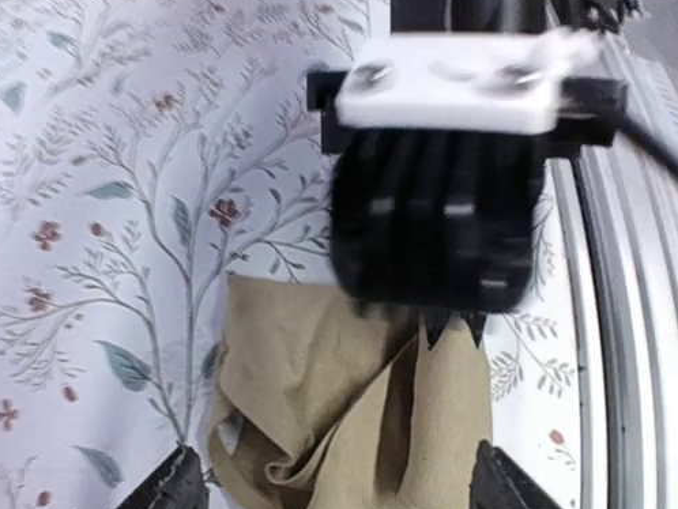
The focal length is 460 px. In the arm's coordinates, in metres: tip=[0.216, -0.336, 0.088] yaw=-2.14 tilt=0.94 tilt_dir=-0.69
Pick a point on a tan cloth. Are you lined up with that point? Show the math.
Tan cloth: at (347, 426)
Where the gripper would land if it went straight down: (308, 466)
Gap right in the picture ≈ 0.015 m
Gap up in the picture ≈ 0.016 m
Picture right, in the arm's axes = (cos(yaw), sin(yaw)) = (cos(-2.14), sin(-2.14)) = (-0.539, -0.842)
Picture up, in the arm's axes = (-sin(yaw), cos(yaw)) = (0.842, -0.539)
Move = gap right × picture right + gap up × picture up = 0.015 × (-0.539, -0.842) + 0.016 × (0.842, -0.539) = (0.005, -0.021) m
Goal = tip + move = (0.216, -0.336) + (0.005, -0.021) = (0.221, -0.357) m
Distance to move = √(0.005² + (-0.021)²) = 0.022 m
Lined up (within 0.02 m)? 0.022 ≥ 0.02, so no
